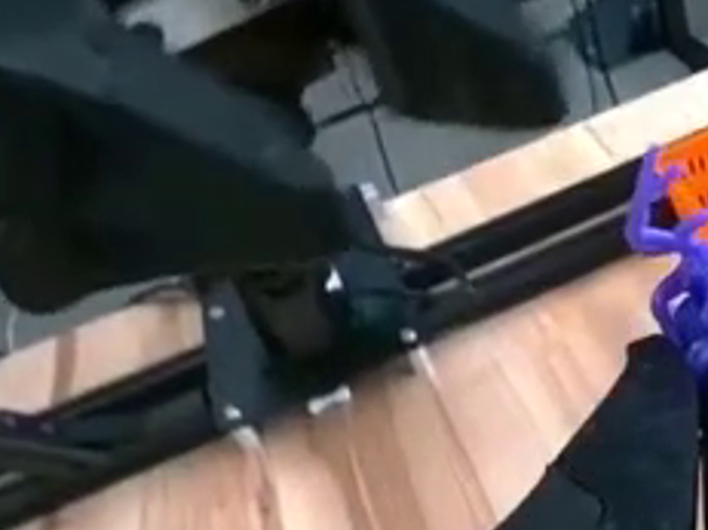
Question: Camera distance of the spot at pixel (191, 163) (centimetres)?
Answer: 13.4 cm.

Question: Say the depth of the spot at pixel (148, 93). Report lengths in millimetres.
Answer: 136 mm.

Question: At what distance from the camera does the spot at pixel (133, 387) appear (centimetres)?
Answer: 65.8 cm.

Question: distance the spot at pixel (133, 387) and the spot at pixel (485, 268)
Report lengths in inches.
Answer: 8.9 in.

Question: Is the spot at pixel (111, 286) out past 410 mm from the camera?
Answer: No.

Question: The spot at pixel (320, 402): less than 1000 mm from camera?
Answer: Yes.

